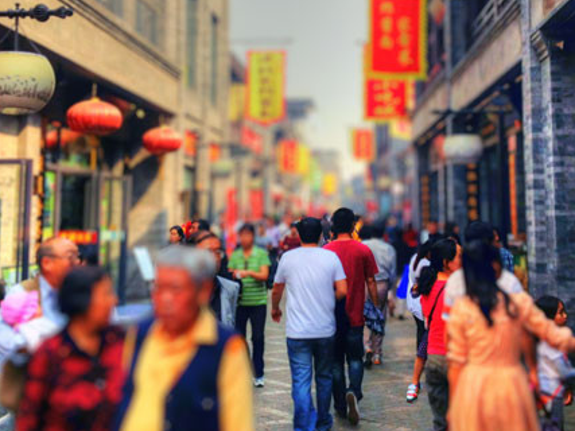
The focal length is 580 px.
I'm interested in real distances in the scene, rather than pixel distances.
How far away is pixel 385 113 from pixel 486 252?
54.1 ft

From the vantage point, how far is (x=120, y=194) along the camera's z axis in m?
14.5

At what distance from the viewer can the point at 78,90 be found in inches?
465

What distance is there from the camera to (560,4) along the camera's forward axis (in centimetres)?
713

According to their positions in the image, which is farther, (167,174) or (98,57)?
(167,174)

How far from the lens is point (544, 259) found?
8189mm

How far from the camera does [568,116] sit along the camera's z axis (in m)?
7.99

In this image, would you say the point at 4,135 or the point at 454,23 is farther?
the point at 454,23

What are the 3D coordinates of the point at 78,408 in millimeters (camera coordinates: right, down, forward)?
(-896, 831, 2526)

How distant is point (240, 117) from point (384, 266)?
21241 mm

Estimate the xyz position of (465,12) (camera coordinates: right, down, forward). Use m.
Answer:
(4.43, -5.05, 14.24)

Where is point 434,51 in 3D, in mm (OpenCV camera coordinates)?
(4555, -5075, 17774)

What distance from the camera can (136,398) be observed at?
7.84 feet

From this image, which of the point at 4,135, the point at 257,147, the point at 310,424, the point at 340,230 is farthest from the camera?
the point at 257,147

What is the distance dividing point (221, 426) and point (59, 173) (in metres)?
10.6

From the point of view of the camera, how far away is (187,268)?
2.42 m

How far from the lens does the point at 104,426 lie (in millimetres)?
2553

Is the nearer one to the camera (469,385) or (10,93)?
(469,385)

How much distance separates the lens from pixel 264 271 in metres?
6.34

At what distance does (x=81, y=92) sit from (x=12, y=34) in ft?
11.9

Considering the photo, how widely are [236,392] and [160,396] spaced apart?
0.30m

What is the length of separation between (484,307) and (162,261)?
169 cm

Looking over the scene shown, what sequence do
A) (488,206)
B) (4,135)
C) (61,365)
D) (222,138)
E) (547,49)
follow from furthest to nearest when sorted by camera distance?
1. (222,138)
2. (488,206)
3. (4,135)
4. (547,49)
5. (61,365)
